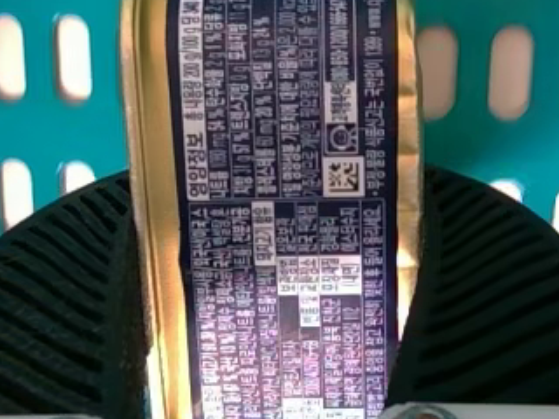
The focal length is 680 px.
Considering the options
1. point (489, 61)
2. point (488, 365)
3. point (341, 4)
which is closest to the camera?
point (488, 365)

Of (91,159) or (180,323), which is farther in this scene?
(91,159)

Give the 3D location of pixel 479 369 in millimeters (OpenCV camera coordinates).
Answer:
(25, 20, 84)

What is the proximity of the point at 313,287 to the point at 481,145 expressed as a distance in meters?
0.077

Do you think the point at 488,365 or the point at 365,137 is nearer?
the point at 488,365

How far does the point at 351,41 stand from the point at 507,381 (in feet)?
0.192

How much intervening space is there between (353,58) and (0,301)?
6.5 cm

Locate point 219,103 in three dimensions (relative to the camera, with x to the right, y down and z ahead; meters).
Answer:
(-0.010, -0.018, 0.113)

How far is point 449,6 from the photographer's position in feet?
0.540

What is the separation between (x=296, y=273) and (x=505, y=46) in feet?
0.289

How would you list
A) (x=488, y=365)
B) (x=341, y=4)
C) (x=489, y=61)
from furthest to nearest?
(x=489, y=61) → (x=341, y=4) → (x=488, y=365)

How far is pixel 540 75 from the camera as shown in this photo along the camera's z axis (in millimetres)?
166

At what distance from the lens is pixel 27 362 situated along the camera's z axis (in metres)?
0.089

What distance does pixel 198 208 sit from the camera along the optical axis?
11.6cm

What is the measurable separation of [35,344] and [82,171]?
0.340 ft

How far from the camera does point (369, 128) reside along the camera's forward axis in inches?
4.43

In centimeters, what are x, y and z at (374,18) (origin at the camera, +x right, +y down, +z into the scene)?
(1.6, -3.1, 11.0)

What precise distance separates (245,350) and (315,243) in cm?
2.3

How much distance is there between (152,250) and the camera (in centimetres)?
11.8

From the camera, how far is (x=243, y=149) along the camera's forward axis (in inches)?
4.50

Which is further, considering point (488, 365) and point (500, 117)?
point (500, 117)

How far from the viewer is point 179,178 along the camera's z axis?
116 millimetres

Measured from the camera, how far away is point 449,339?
0.089 meters
